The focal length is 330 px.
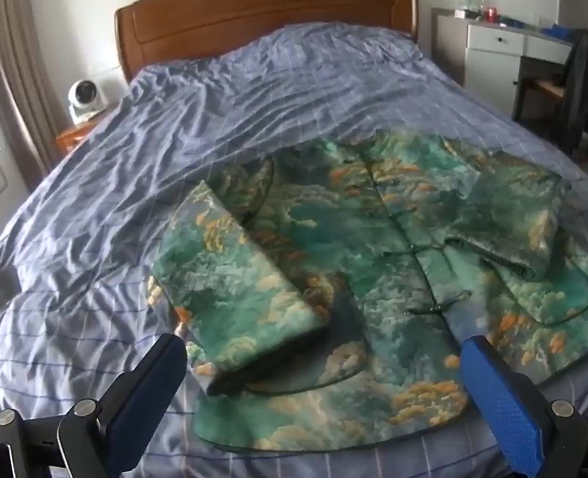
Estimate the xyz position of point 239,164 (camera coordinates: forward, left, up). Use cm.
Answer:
(73.6, 12.5, 16.8)

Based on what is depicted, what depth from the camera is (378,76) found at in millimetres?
1265

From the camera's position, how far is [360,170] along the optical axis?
642 millimetres

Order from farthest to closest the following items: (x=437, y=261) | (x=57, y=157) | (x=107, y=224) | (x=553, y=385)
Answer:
(x=57, y=157) > (x=107, y=224) > (x=437, y=261) > (x=553, y=385)

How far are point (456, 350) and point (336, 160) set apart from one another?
1.613 ft

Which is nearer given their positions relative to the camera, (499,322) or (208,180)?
(499,322)

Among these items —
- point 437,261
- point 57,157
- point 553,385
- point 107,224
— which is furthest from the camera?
point 57,157

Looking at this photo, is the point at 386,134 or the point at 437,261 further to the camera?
the point at 386,134

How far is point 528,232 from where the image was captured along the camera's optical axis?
363mm

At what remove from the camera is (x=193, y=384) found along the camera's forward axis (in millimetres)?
326

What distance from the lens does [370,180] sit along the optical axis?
1.969 feet

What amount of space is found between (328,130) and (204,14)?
1516mm

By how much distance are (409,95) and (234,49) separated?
126.0 centimetres

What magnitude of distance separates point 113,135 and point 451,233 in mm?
1261

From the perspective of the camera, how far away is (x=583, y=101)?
4.130 feet

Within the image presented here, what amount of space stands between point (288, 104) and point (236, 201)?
0.633 metres

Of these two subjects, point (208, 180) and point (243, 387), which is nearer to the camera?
point (243, 387)

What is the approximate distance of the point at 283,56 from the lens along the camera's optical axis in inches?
59.50

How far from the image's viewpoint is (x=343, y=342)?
0.326 metres

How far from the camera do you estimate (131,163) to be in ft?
2.888

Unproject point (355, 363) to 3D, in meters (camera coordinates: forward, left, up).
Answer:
(0.307, -0.060, -0.123)

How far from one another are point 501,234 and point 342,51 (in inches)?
57.20

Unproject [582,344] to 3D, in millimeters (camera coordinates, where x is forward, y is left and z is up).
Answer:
(254, -328, -120)
